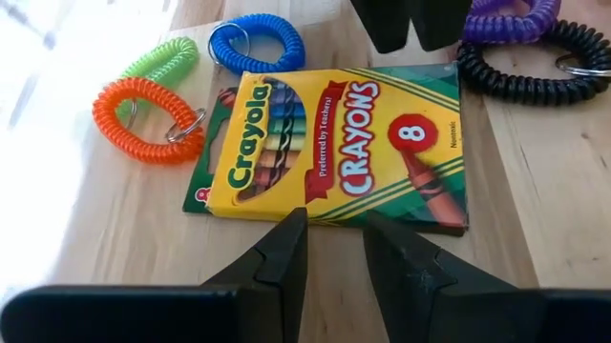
Q1. If a banner gradually covered the image from the top down, which of the black coil near (x=522, y=90) or the purple coil near (x=489, y=29) would be hidden first?
A1. the purple coil

Q2. Looking through the camera, which side of the black coil near (x=522, y=90) does the green coil near (x=164, y=66) sit on, right or left?
A2. left

Q3. In the camera image, which way does the gripper travel when it goes straight from the purple coil near (x=489, y=29) over to the blue coil near (x=260, y=24): right or left?
A3. left

Q4. Cutting a taut straight cable from the camera to each object, which object, the purple coil near (x=489, y=29) or the green coil near (x=164, y=66), gets the longer cable?
A4. the green coil

Q5. Which word, right or left, makes 'the orange coil near (x=130, y=89) is not to the ___ of the gripper' true from the camera's view?
A5. right

Q6. Which statement about distance from the camera is false: the black coil near (x=522, y=90) is nearer or the green coil near (x=164, y=66) is nearer?
A6. the green coil is nearer

